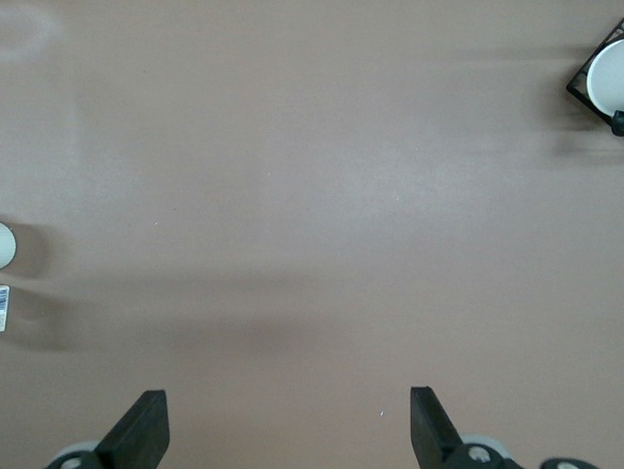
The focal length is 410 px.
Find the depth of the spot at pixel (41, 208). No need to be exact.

Approximately 63 cm.

